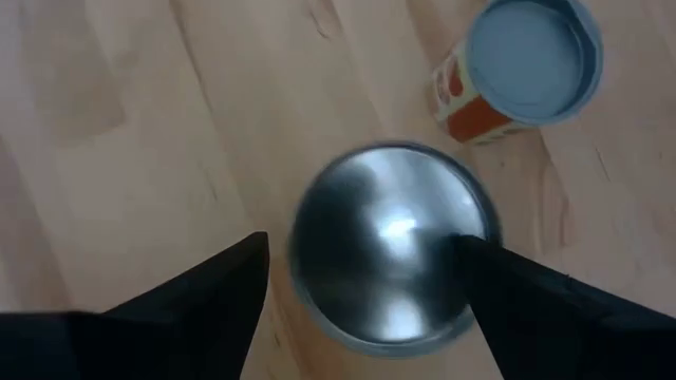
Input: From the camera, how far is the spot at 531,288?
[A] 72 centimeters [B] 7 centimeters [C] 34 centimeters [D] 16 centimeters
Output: B
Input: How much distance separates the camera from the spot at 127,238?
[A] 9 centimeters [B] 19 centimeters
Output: B
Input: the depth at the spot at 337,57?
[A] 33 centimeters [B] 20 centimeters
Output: B
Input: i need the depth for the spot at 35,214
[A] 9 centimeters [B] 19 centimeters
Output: B
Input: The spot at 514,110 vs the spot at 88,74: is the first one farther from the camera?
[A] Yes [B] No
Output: B
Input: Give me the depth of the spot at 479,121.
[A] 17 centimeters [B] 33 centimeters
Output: A
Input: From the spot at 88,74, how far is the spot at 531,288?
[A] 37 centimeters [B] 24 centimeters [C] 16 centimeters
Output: B
